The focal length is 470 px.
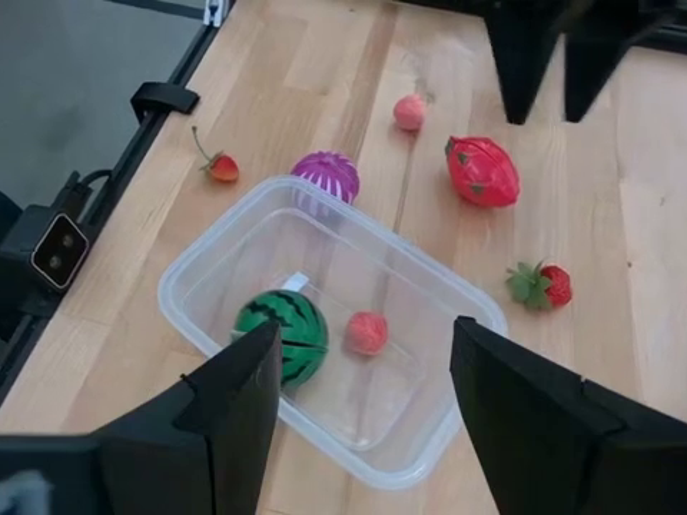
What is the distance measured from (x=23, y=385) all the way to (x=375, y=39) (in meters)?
0.450

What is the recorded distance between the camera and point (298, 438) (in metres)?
0.291

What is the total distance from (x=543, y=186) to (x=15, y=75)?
1.824m

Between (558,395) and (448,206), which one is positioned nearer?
(558,395)

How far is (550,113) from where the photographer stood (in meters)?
0.461

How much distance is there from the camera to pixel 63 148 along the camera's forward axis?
1.394 meters

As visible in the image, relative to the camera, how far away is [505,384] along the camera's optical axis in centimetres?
8.0

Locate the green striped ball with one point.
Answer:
(286, 332)

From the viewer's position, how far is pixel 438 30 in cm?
51.3

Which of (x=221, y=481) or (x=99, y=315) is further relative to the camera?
(x=99, y=315)

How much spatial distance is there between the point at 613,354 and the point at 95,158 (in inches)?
57.58

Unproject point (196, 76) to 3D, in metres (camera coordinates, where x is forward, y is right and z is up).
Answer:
(0.446, -0.144, 0.177)

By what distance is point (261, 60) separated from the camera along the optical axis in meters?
0.465

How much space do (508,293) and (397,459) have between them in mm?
151

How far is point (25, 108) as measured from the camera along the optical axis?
4.804 ft

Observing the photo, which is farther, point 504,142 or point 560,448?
point 504,142

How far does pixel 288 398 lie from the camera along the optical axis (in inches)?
11.84

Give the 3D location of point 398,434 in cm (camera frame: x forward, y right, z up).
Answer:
(29.7, 3.5, -11.3)
